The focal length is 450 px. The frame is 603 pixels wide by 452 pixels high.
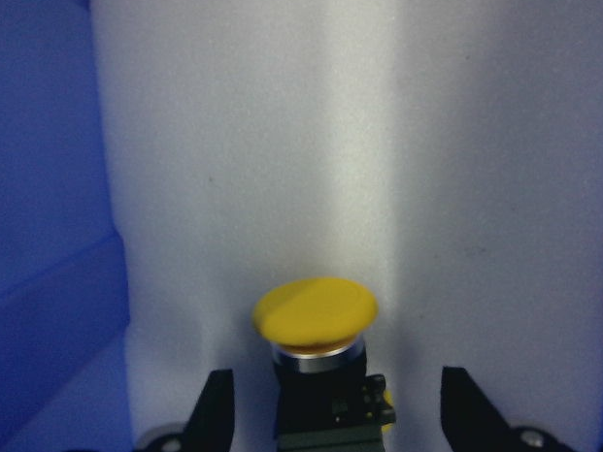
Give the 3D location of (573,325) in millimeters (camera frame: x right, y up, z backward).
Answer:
(98, -36, -163)

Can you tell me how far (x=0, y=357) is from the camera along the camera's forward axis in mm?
98

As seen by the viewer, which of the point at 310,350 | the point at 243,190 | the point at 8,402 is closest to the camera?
the point at 8,402

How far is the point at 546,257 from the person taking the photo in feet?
0.519

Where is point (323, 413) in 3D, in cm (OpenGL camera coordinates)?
(0.7, -5.6, -13.5)

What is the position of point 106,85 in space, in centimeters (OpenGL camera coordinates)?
(-6.4, 4.6, -14.9)

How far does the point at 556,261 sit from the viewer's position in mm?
158

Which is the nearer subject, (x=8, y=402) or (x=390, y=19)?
(x=8, y=402)

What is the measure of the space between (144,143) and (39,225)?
4.8cm

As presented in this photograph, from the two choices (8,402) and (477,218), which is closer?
(8,402)

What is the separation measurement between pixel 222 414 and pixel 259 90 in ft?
0.337

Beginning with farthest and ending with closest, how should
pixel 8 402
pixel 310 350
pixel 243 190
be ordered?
pixel 243 190 → pixel 310 350 → pixel 8 402

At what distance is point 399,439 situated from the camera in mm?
171

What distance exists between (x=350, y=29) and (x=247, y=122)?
4.5 centimetres

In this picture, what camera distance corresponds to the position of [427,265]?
15.9 cm

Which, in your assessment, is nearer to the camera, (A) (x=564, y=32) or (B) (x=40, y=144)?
(B) (x=40, y=144)

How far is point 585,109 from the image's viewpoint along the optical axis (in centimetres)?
15.0

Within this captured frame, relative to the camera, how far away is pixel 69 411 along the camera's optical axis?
0.414ft

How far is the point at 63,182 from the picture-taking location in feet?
0.415

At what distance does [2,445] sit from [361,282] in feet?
0.362

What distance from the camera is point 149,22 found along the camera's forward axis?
14.6cm

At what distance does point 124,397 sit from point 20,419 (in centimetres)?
6.2

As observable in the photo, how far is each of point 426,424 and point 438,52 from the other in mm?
134
